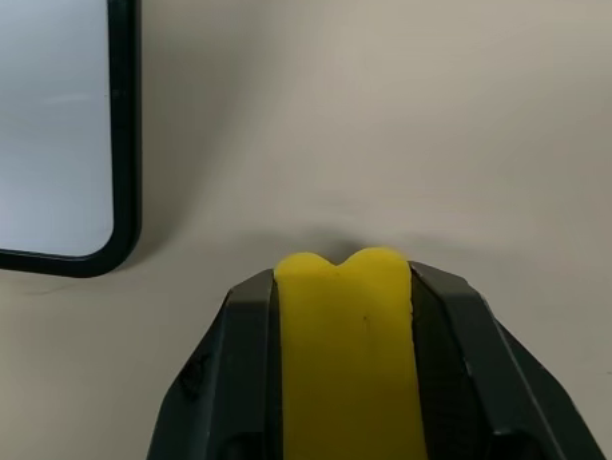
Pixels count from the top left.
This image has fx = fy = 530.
In camera coordinates, the eraser near x=346, y=400 has a depth of 8.5 cm.
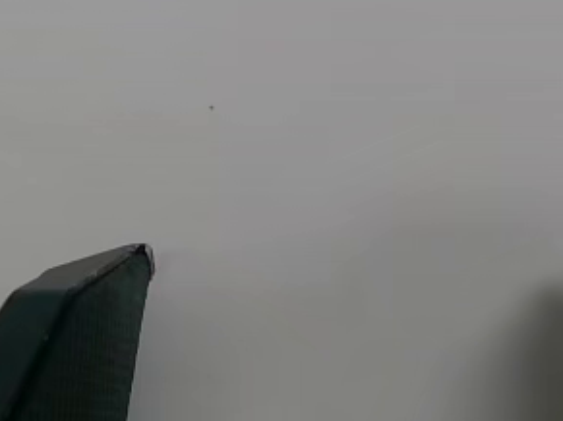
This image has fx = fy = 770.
In camera coordinates, the point at x=68, y=369 has a depth of 7.3 cm.
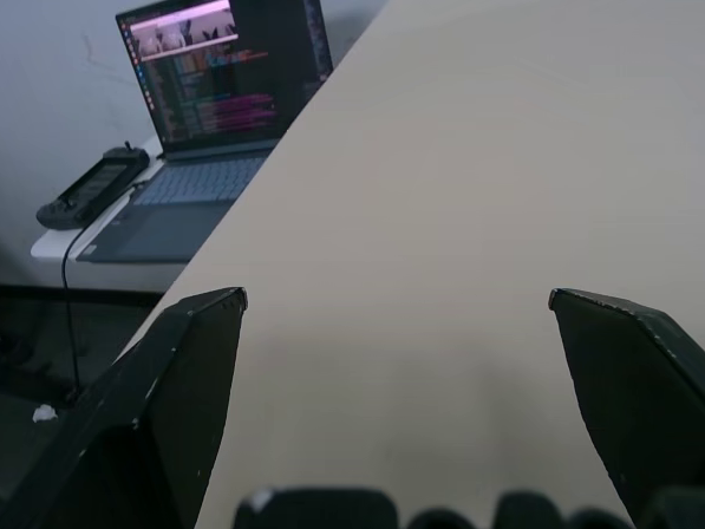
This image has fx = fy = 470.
In camera coordinates, the dark handheld controller near x=97, y=187 has a depth of 81.5 cm.
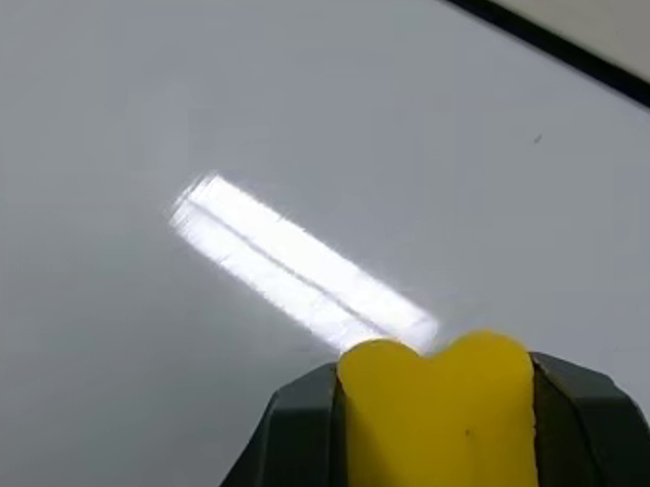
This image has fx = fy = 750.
In camera coordinates, the point at x=622, y=423 has a depth of 7.5 cm.
